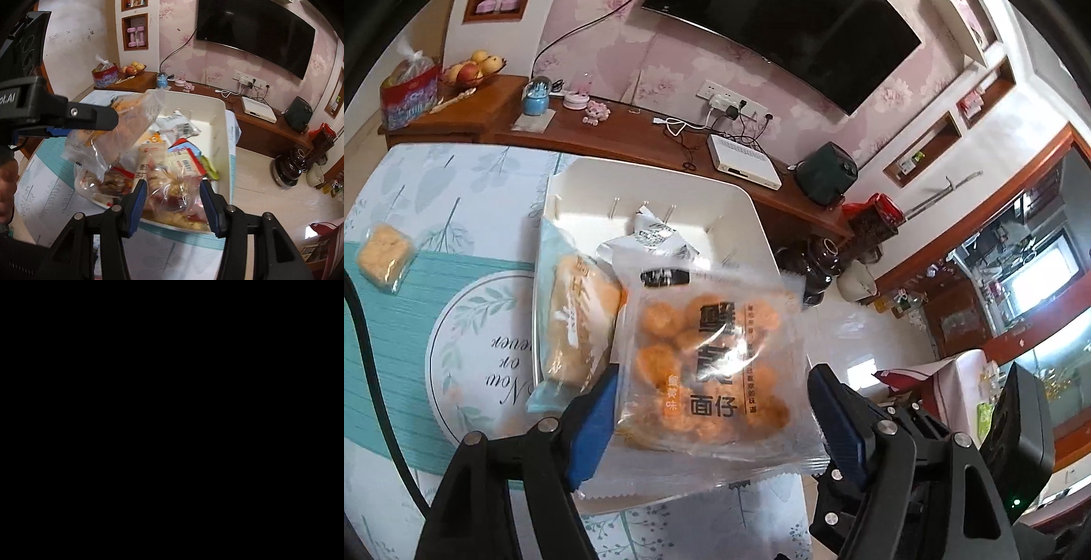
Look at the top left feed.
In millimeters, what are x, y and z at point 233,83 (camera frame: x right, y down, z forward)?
(598, -559, 1126)

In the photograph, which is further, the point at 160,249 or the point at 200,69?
the point at 200,69

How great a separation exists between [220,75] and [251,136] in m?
0.642

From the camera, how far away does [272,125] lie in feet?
2.916

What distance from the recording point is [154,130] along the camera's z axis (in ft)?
1.036

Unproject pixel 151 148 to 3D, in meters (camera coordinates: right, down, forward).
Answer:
(-0.030, 0.012, 0.198)

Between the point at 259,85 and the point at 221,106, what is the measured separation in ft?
3.575

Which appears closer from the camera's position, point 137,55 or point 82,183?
point 82,183

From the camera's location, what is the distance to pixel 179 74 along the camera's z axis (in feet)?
3.965

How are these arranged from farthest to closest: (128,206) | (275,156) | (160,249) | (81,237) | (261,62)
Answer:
(275,156), (261,62), (160,249), (128,206), (81,237)

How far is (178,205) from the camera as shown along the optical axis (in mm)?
156

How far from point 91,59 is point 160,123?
2.420 metres

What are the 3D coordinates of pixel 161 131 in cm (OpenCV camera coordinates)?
(-2.5, -1.9, 30.8)

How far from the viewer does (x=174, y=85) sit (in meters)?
1.201

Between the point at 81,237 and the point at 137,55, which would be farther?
the point at 137,55

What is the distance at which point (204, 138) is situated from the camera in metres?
0.352

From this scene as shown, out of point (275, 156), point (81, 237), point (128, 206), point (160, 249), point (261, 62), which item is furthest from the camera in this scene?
point (275, 156)

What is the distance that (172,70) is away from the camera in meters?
1.245

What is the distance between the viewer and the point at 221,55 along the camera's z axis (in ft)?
3.186

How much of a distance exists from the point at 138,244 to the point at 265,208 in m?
1.096

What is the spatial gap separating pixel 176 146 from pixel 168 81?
115.3 cm

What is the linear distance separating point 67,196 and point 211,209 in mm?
329

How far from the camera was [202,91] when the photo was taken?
1.147 m
